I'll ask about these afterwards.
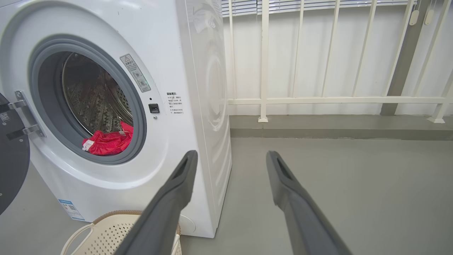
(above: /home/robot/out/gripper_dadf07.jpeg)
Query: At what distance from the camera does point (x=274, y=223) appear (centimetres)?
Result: 57.1
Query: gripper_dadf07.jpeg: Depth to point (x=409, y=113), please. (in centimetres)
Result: 105.6
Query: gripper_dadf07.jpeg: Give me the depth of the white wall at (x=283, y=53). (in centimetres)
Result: 103.0
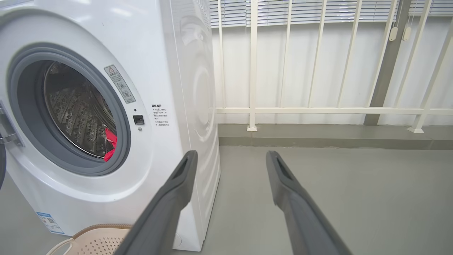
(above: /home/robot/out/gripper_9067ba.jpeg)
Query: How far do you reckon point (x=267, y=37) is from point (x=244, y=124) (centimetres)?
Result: 56.6
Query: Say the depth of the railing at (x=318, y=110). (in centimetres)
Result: 109.4
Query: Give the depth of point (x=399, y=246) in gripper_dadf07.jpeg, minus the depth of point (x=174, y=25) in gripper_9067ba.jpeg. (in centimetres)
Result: 13.4
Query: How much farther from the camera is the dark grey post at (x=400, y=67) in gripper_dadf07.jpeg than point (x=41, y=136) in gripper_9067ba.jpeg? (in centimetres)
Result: 46.8
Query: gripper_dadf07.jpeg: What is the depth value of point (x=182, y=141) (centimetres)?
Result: 38.9
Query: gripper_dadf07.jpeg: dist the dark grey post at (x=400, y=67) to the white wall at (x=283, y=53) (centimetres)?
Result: 65.1
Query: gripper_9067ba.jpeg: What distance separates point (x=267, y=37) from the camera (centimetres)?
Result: 100.9
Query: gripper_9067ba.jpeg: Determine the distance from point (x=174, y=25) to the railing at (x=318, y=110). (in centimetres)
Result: 104.2
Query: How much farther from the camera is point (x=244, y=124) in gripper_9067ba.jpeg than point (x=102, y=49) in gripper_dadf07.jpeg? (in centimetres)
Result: 89.0
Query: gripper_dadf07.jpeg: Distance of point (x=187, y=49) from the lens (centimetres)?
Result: 32.6
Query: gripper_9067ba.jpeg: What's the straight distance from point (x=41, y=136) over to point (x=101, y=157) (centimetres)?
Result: 15.9
